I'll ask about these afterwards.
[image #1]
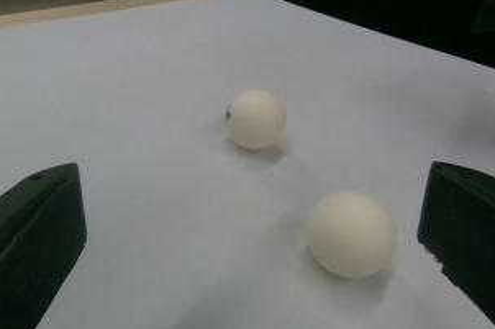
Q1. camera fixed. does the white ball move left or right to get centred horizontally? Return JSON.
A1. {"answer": "left"}

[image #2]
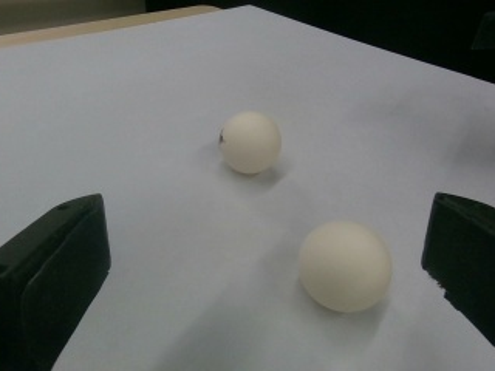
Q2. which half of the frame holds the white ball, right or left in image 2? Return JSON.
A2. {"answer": "right"}

